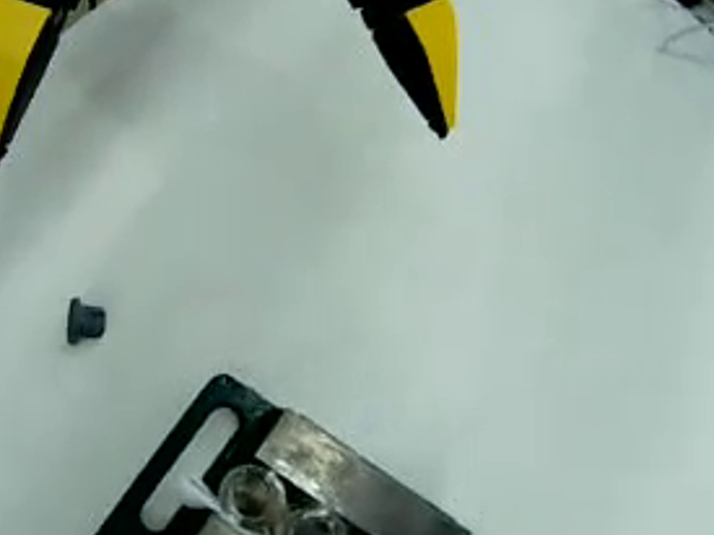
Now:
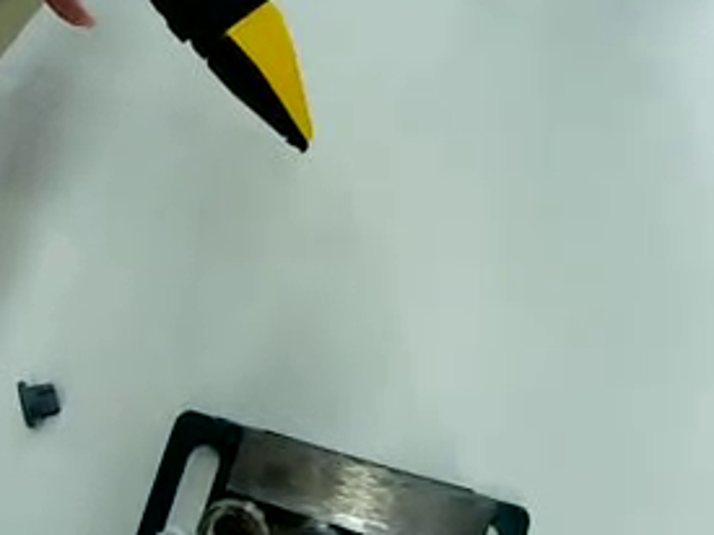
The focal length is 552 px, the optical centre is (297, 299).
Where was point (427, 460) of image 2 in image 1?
[420, 478]
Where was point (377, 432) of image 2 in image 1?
[386, 440]
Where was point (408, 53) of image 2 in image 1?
[507, 109]
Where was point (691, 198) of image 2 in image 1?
[705, 324]
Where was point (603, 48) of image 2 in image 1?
[673, 163]
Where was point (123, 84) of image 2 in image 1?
[241, 44]
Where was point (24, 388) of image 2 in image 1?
[77, 305]
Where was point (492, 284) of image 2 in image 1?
[517, 342]
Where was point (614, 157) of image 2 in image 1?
[652, 265]
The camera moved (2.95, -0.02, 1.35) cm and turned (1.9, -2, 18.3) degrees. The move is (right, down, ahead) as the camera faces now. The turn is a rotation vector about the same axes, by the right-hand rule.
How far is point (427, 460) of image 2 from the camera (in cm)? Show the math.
Same point in image 1: (420, 478)
Lens distortion: too large to triangulate
Depth by eye ≈ 19.3 cm
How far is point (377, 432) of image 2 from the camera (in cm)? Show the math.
Same point in image 1: (386, 440)
Lens distortion: small
Corrected for the turn = (386, 440) rotated by (-1.9, 2, -18.3) degrees = (450, 422)
Shift in x = 450 - 377 = 73 px
Pixels from centre = 450 - 297 = 153 px
Depth = (focal length * move right - pixels from centre * move ahead) / shift = (552 * 2.95 - 153 * 1.35) / 73 = (1628.4 - 206.55) / 73 = 1421.85 / 73 = 19.5 cm
